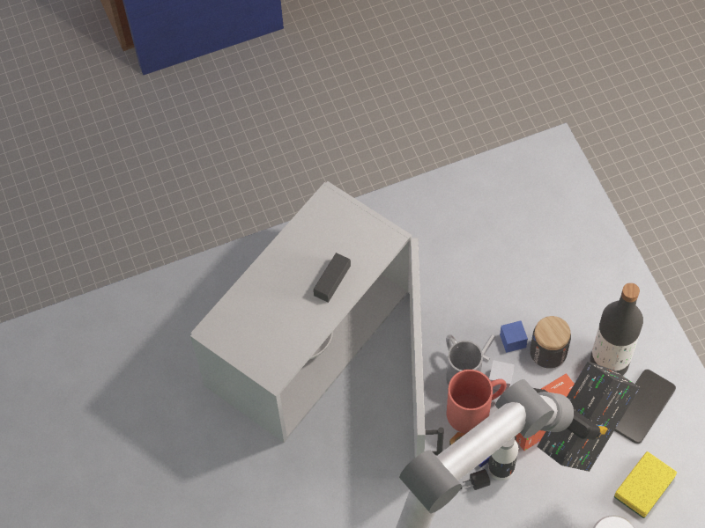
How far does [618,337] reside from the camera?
2736 millimetres

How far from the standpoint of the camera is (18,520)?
2.793 metres

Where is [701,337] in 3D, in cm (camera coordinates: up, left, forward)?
(-17.7, -84.0, 362.7)

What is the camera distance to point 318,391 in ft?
9.482

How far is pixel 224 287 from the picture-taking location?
3.013m

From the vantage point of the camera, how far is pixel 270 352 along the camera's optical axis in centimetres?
269.6

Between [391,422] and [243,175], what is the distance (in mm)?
1193

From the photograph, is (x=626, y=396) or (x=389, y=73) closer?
(x=626, y=396)

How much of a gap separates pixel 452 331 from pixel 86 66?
1.570 m

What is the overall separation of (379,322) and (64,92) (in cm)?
145.1

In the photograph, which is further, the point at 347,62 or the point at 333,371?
the point at 347,62

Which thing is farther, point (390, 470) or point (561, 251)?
point (561, 251)

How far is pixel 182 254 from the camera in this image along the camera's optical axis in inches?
148.40

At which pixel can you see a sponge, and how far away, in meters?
(645, 484), 2.768 meters

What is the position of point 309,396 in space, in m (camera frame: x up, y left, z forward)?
(-0.254, 0.082, 2.885)

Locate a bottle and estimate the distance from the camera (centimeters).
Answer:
[503,461], 271.9 centimeters

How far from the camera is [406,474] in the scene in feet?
7.029

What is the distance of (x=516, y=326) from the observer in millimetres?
2911

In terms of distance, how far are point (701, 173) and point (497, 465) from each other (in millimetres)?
1397
